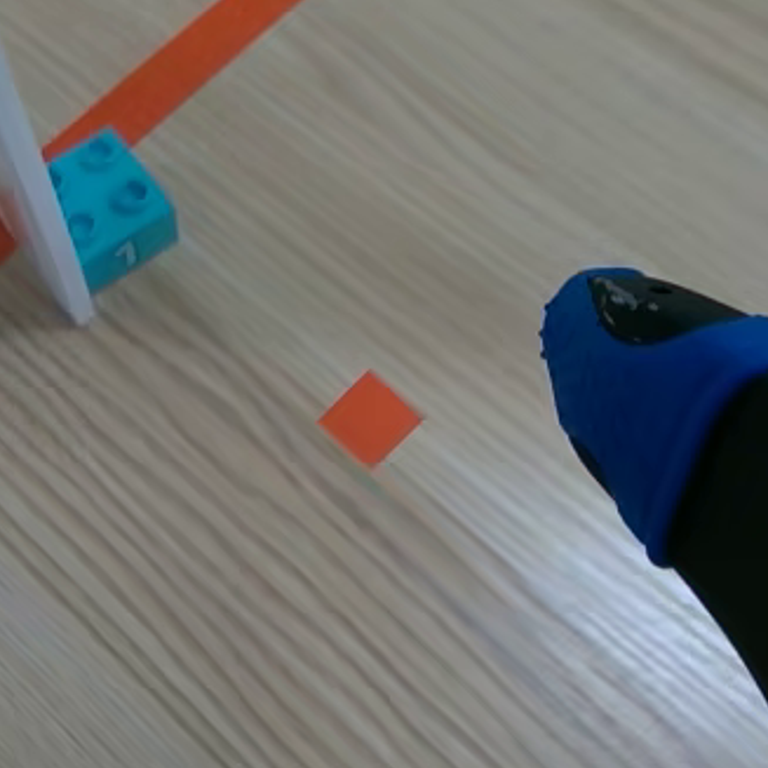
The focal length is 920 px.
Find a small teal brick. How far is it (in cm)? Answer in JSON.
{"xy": [111, 210], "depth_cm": 24.4}
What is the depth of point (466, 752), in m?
0.204
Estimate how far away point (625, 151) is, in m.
0.268
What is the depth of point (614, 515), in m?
0.225
